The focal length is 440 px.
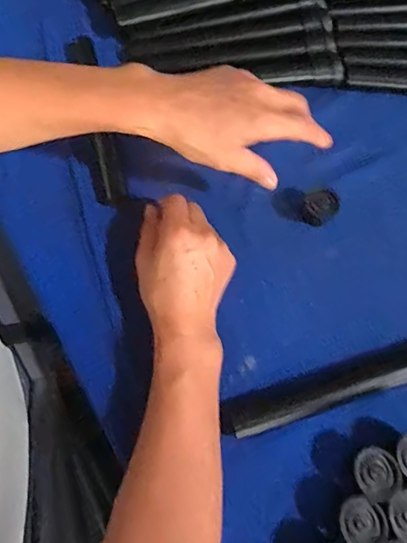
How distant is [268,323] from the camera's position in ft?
1.42

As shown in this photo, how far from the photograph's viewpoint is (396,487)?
37.1 centimetres

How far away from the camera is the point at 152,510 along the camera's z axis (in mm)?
351

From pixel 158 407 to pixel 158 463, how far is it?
3.7 cm

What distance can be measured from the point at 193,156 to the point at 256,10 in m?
0.27

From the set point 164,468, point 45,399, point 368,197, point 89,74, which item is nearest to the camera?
point 89,74

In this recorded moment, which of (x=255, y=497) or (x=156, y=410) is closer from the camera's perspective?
(x=156, y=410)

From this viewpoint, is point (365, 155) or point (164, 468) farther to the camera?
point (365, 155)

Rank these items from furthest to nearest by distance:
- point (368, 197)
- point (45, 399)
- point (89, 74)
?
point (45, 399) > point (368, 197) > point (89, 74)

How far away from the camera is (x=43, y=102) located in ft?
1.05

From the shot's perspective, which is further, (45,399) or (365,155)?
(45,399)

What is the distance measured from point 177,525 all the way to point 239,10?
0.51 meters

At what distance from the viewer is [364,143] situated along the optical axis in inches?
18.53

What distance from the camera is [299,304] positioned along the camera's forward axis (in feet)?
1.42

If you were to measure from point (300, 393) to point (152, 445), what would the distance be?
134 millimetres

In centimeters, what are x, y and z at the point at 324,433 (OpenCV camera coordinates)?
(10.8, 14.0, 42.1)

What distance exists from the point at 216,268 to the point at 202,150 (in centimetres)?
11.0

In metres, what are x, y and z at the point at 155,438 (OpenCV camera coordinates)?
(-0.037, 0.125, 0.365)

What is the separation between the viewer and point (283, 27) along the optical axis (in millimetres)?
489

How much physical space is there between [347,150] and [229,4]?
228 mm

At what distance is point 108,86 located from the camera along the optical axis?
31.8cm

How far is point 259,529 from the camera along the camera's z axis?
0.40 meters

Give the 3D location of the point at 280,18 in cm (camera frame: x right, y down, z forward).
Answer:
(9.4, -30.6, 48.9)
